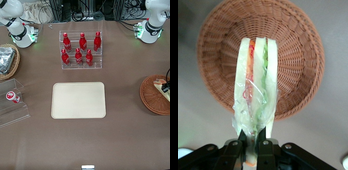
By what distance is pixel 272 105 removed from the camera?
0.16 meters

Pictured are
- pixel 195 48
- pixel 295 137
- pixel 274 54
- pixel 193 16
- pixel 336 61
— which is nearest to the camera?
pixel 274 54

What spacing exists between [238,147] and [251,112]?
45mm

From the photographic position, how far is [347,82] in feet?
1.10

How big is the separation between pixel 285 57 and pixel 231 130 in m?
0.31

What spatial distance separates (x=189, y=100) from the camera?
465 mm

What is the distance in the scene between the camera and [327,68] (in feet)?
1.09

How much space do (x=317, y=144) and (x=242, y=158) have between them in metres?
0.38

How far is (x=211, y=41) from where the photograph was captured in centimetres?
33.2

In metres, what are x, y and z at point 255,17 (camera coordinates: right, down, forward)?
(-0.017, -0.153, 0.314)

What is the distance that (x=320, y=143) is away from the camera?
16.60 inches

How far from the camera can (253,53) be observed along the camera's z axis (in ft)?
0.58

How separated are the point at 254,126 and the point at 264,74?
0.06 meters

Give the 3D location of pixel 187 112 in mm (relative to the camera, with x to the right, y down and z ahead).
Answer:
(-259, 95, 486)

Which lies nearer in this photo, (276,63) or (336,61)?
(276,63)

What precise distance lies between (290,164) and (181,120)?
0.52 m

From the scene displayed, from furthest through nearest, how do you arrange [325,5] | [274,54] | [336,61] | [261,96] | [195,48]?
[195,48], [336,61], [325,5], [274,54], [261,96]

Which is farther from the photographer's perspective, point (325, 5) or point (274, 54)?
point (325, 5)

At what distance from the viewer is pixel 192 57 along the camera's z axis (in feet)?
1.32

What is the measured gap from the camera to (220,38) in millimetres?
342

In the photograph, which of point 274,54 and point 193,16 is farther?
point 193,16

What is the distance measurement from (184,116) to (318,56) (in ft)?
1.57

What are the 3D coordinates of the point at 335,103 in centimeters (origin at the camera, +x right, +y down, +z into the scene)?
(19.8, 5.0, 36.1)
